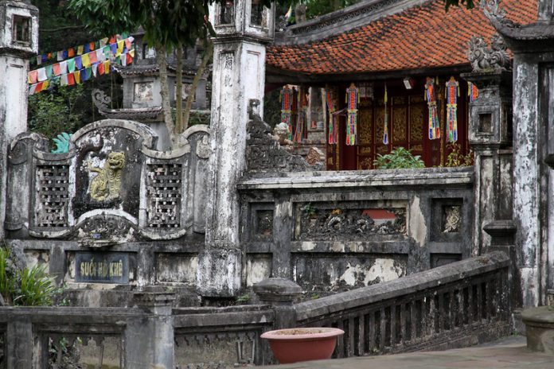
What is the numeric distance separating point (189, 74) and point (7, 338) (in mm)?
17175

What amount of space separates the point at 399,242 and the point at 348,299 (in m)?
2.97

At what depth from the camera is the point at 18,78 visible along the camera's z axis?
16656 mm

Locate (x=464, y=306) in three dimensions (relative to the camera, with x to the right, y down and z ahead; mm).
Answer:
(2181, 1422, 11492)

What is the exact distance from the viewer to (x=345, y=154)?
939 inches

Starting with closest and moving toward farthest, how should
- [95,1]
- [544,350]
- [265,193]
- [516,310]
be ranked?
[544,350], [516,310], [265,193], [95,1]

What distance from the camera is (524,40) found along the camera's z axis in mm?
11828

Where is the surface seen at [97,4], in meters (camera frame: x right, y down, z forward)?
(-3.77, -3.79, 20.77)

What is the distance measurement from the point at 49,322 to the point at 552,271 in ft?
19.6

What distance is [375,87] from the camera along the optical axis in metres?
23.1

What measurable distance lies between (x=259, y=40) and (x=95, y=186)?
360 centimetres

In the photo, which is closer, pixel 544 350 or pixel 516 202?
pixel 544 350

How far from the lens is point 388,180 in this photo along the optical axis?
42.5 feet

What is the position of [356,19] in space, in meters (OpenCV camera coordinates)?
(1.87, -3.89, 23.27)

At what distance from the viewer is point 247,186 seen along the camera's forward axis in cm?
1439

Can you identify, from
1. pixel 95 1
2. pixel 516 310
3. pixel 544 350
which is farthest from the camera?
pixel 95 1

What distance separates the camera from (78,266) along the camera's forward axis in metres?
15.9

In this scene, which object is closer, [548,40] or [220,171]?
[548,40]

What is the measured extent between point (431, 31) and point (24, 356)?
1515 centimetres

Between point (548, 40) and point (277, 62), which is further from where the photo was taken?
point (277, 62)

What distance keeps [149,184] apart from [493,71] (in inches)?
229

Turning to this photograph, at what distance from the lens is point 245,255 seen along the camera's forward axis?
14.5 metres

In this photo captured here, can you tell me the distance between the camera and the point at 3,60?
16453mm
